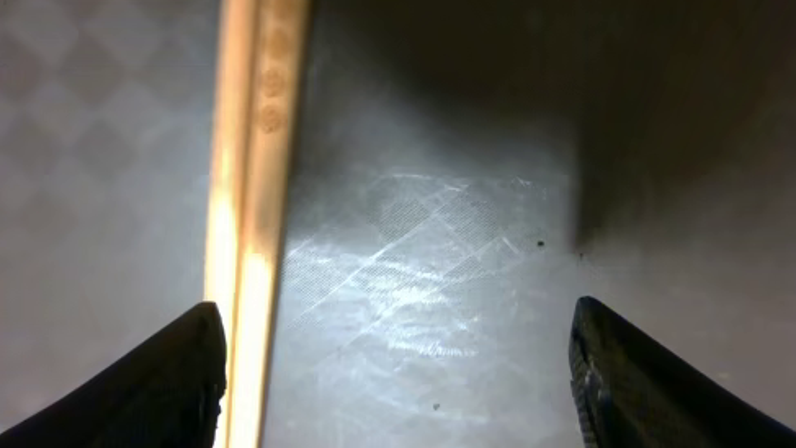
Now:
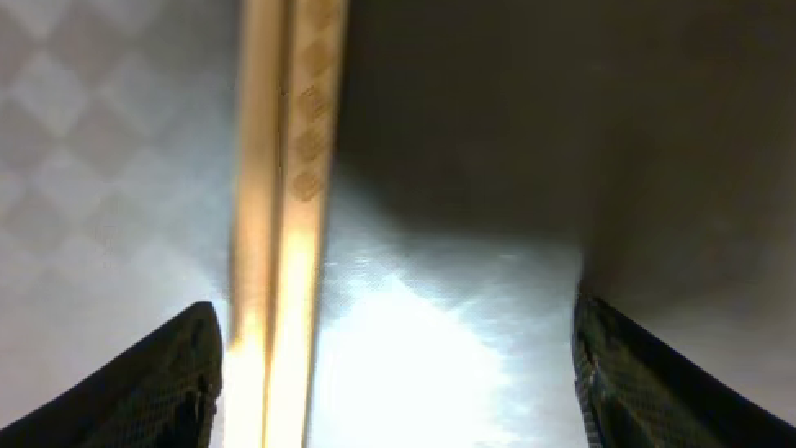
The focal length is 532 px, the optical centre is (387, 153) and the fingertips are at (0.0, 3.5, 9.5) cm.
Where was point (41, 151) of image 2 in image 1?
[34, 80]
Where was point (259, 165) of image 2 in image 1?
[233, 97]
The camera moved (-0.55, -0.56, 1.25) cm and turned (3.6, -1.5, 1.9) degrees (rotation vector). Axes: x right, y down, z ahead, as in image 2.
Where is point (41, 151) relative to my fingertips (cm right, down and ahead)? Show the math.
Match in image 1: (34, 80)
Lens distortion: small
With the camera's turn undone = (34, 80) rotated by (-3.6, 1.5, -1.9) degrees = (54, 126)
Disparity in y = 126 − 151 = -25 px
Pixels from centre = 126 − 153 = -27 px
Depth = (focal length × move down − pixels from centre × move ahead) / disparity = (532 × (-0.56) − (-27) × 1.25) / (-25) = (-297.92 − (-33.75)) / (-25) = -264.17 / (-25) = 10.6 cm
Right of the camera = (x − centre x) × depth / focal length = (41 − 387) × 10.6 / 532 = -6.9 cm
Down from the camera = (y − centre y) × depth / focal length = (151 − 153) × 10.6 / 532 = 0.0 cm
Offset = (right, down, depth) − fingertips = (-6.9, 0.0, 10.6) − (0.0, 3.5, 9.5) = (-6.9, -3.5, 1.1) cm
If I closed now, would that point be between the fingertips? no
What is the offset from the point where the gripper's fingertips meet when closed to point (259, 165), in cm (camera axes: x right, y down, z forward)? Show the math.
Match in image 1: (233, 97)
Lens distortion: small
With the camera's turn undone = (233, 97) rotated by (-3.6, 1.5, -1.9) degrees = (247, 136)
Disparity in y = 136 − 165 = -29 px
Pixels from centre = 136 − 153 = -17 px
Depth = (focal length × move down − pixels from centre × move ahead) / disparity = (532 × (-0.56) − (-17) × 1.25) / (-29) = (-297.92 − (-21.25)) / (-29) = -276.67 / (-29) = 9.5 cm
Right of the camera = (x − centre x) × depth / focal length = (259 − 387) × 9.5 / 532 = -2.3 cm
Down from the camera = (y − centre y) × depth / focal length = (165 − 153) × 9.5 / 532 = 0.2 cm
Offset = (right, down, depth) − fingertips = (-2.3, 0.2, 9.5) − (0.0, 3.5, 9.5) = (-2.3, -3.3, 0.0) cm
If I closed now, would that point be between the fingertips? no
